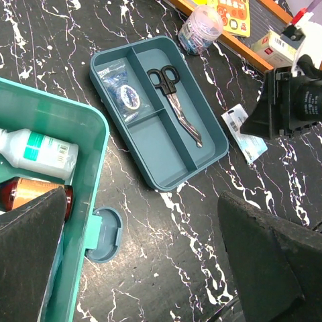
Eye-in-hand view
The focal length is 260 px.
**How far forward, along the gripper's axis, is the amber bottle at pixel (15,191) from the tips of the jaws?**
6.6 centimetres

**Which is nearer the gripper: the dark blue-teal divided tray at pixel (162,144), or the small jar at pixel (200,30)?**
The dark blue-teal divided tray

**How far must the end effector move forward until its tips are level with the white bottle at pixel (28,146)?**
11.1 centimetres

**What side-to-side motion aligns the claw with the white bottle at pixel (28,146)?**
Left by 12.2 centimetres

